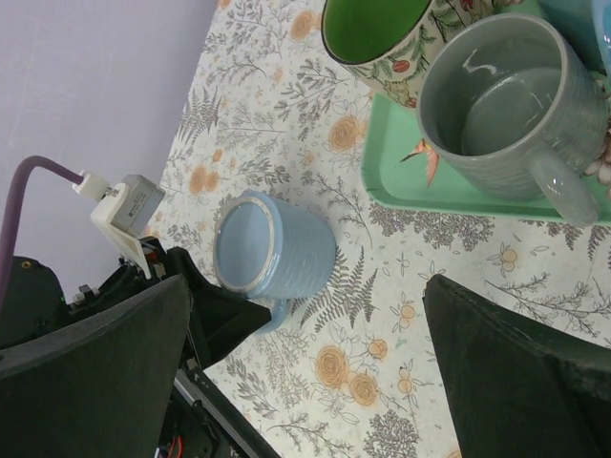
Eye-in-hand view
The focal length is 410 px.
Query: Should the light blue mug @ <275, 240> go left or right, in this view, to end up in line with the gripper?
1) right
2) left
Result: 1)
Query: Holding the grey mug @ <511, 104> in place, does the gripper have to shift left to align with it horizontally?
1) Yes
2) No
Result: 2)
Query: Compared with the tray @ <395, 186>, is the grey mug @ <511, 104> on the right or the left in the picture?
1) right
2) left
Result: 1)
